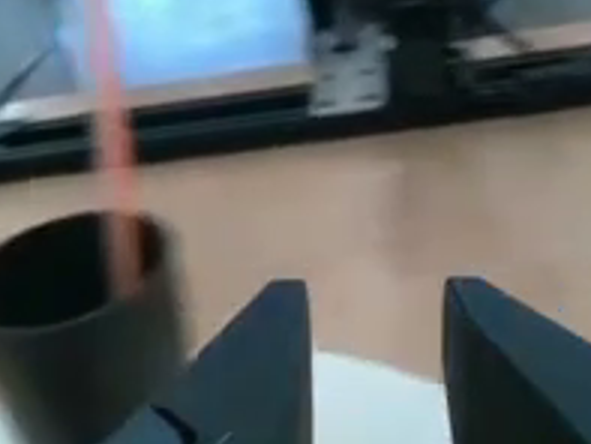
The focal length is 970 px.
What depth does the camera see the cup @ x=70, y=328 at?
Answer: 30.5 centimetres
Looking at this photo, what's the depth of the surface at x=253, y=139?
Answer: 74.2 centimetres
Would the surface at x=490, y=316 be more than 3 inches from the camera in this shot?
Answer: Yes
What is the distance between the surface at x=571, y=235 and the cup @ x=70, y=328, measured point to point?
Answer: 34.3 centimetres
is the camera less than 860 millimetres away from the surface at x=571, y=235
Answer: Yes
